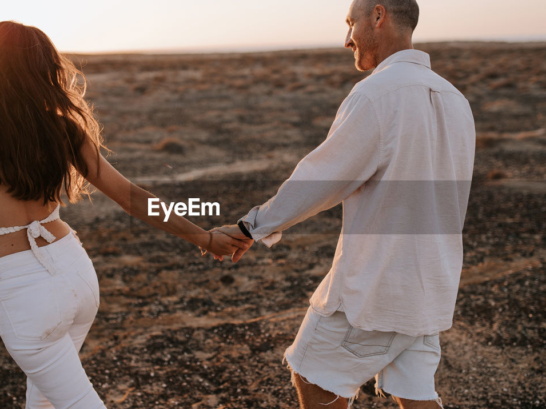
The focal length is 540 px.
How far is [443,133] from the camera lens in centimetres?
205

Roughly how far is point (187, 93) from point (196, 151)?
13.5m

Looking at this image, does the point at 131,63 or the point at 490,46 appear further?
the point at 490,46

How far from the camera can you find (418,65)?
211 cm

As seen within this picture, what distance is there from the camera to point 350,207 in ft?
7.06

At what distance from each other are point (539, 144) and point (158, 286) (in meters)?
10.2

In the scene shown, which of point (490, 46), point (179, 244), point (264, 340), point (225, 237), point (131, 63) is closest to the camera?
point (225, 237)

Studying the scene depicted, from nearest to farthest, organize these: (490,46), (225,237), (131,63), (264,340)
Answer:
(225,237), (264,340), (131,63), (490,46)

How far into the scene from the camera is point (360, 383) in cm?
217

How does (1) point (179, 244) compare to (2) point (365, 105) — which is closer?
(2) point (365, 105)

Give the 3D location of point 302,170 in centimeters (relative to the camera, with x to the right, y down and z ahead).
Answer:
(11, -13, 210)

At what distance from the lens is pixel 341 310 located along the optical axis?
2.09m

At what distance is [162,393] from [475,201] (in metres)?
6.04

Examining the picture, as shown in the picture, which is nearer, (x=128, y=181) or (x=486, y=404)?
(x=128, y=181)

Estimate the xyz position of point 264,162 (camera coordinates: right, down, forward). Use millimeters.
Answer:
(-171, -863, 11062)

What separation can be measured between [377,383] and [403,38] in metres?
1.39

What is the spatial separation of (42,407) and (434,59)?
172 ft

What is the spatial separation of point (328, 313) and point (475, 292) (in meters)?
3.22

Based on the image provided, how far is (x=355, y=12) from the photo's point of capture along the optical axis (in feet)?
7.39

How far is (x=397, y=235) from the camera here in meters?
2.02

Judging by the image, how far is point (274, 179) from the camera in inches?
375

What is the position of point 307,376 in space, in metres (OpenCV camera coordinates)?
(0.14, 0.69, 2.17)

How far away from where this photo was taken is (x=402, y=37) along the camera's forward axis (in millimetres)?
2203
